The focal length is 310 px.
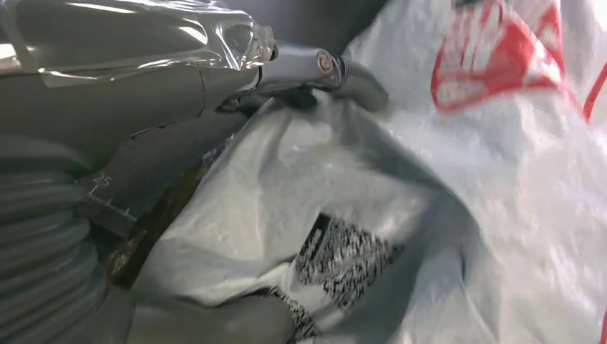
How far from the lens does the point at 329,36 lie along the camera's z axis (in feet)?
0.818

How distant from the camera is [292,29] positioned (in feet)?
0.808

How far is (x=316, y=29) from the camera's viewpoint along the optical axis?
0.251 meters

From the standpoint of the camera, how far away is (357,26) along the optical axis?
26.1 cm

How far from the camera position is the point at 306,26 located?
251 mm
